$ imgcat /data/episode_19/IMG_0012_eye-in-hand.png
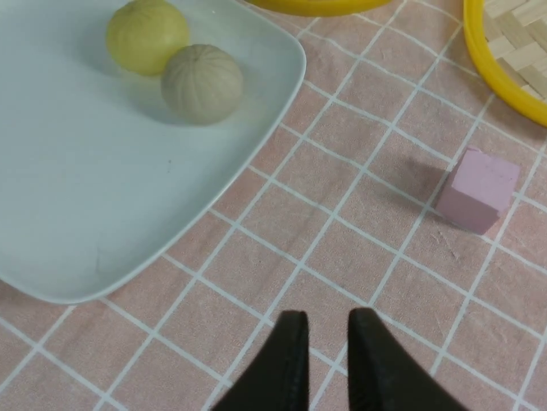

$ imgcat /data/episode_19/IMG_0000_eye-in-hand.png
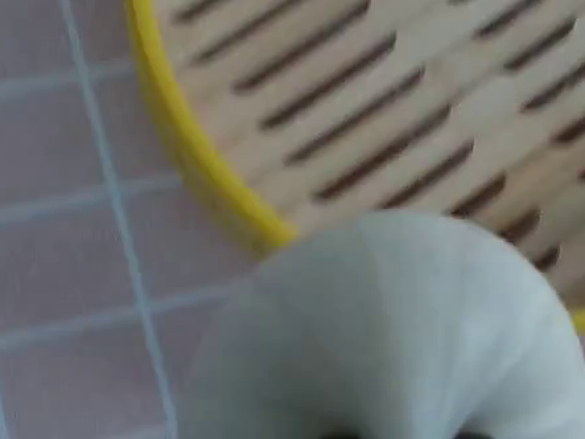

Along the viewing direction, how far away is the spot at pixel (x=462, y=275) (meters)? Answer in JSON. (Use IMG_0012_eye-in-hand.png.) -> {"answer_m": 0.310}
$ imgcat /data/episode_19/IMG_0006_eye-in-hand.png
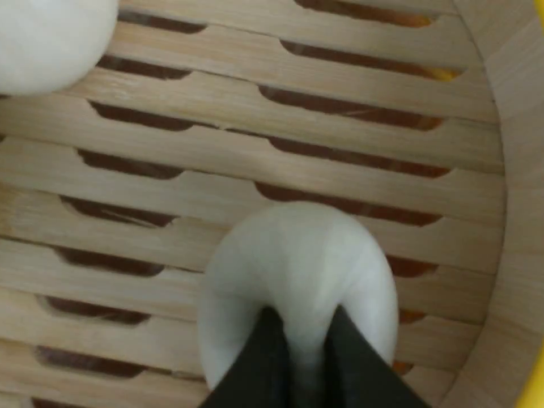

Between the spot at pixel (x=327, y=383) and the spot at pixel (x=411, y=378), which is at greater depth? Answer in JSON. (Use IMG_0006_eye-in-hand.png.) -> {"answer": "spot at pixel (x=411, y=378)"}
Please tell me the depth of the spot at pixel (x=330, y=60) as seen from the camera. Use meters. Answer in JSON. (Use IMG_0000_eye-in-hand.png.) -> {"answer_m": 0.349}
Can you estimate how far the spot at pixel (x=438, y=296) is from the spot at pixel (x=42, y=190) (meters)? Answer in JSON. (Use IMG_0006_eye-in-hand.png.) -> {"answer_m": 0.113}
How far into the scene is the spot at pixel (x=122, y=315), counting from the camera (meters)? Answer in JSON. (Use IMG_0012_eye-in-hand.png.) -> {"answer_m": 0.300}
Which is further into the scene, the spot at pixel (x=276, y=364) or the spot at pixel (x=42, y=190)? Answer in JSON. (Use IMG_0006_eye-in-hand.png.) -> {"answer": "spot at pixel (x=42, y=190)"}
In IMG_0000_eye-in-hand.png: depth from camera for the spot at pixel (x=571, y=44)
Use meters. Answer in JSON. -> {"answer_m": 0.355}
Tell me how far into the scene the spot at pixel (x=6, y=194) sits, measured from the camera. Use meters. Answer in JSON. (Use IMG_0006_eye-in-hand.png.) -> {"answer_m": 0.144}
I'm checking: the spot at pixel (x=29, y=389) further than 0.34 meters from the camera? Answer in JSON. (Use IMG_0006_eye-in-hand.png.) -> {"answer": false}
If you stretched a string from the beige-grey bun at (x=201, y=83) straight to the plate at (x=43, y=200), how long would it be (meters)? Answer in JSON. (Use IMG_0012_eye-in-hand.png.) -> {"answer_m": 0.121}
